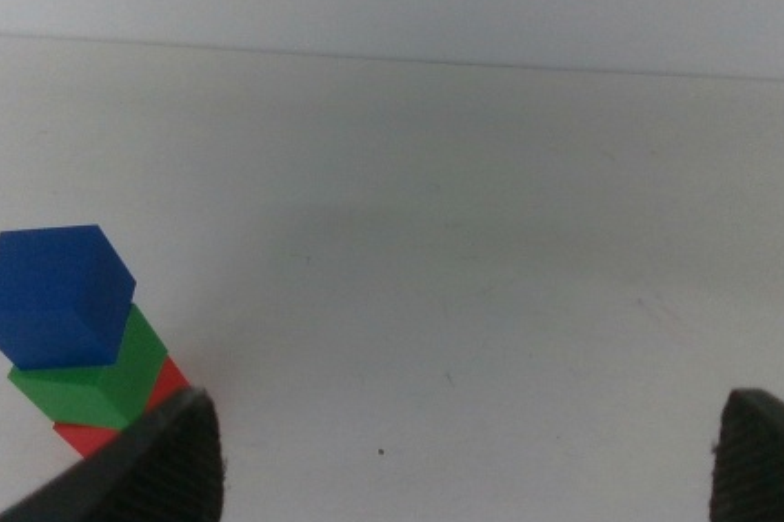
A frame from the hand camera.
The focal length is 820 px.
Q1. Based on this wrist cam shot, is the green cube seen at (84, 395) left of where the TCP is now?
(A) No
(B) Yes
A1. (B) Yes

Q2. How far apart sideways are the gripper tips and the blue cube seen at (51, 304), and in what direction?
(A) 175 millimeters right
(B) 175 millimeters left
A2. (B) 175 millimeters left

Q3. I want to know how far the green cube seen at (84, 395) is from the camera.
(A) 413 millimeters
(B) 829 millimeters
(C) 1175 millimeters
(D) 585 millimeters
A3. (A) 413 millimeters

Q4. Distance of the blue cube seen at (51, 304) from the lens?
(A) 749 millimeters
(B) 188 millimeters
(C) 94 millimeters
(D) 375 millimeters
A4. (D) 375 millimeters

